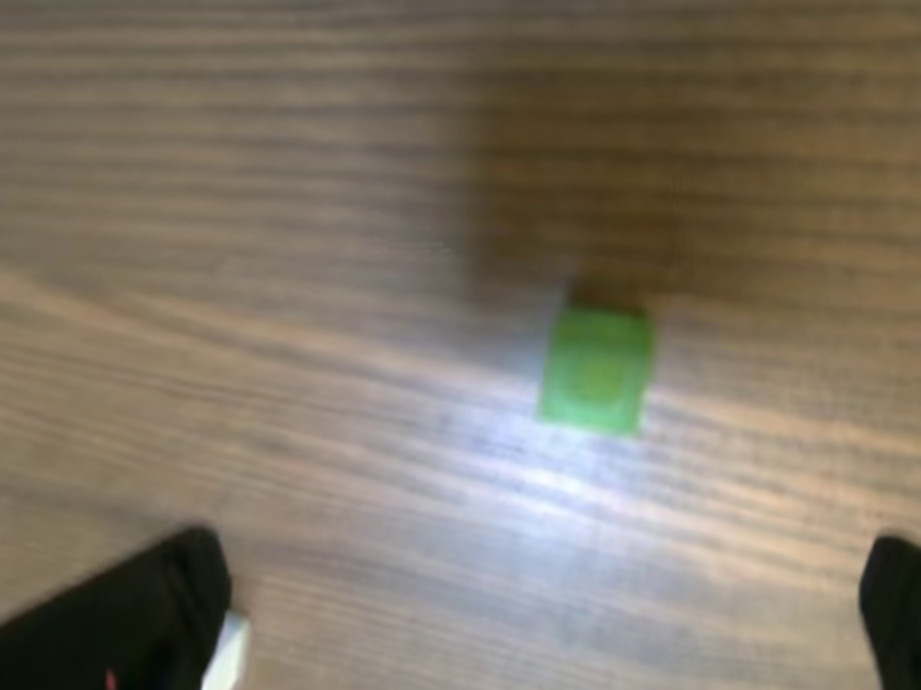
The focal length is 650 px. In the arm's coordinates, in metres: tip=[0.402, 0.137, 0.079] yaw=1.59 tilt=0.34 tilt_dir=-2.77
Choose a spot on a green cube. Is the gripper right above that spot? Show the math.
Green cube: at (597, 368)
Spot straight below the gripper: (576, 437)
Gap right in the picture ~ 0.005 m
Gap up in the picture ~ 0.018 m
Picture right, in the arm's axes = (cos(yaw), sin(yaw)) = (cos(1.59), sin(1.59)) = (-0.019, 1.000)
Picture up, in the arm's axes = (-sin(yaw), cos(yaw)) = (-1.000, -0.019)
Move = gap right * picture right + gap up * picture up = 0.005 * (-0.019, 1.000) + 0.018 * (-1.000, -0.019) = (-0.018, 0.005) m
Target = tip + move = (0.402, 0.137) + (-0.018, 0.005) = (0.384, 0.142) m
Length of the move = sqrt((-0.018)**2 + 0.005**2) = 0.019 m
Lined up (within 0.02 m)? 0.019 < 0.02, so yes
